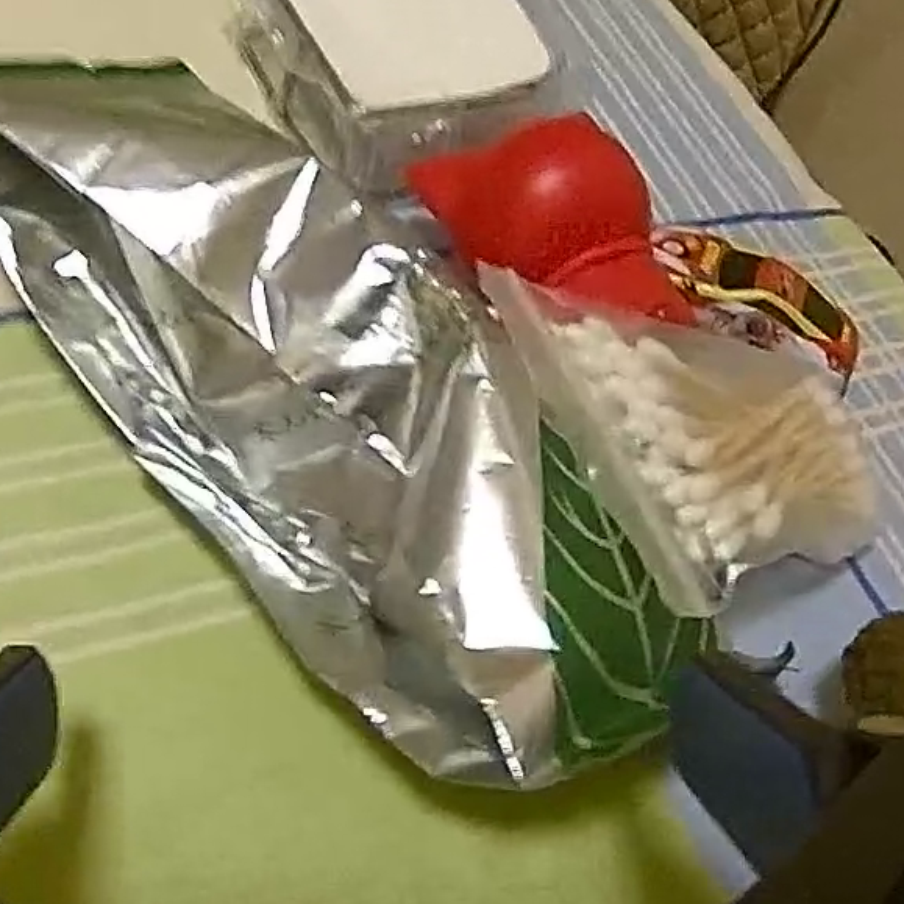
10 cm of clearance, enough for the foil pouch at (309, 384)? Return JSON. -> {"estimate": true}
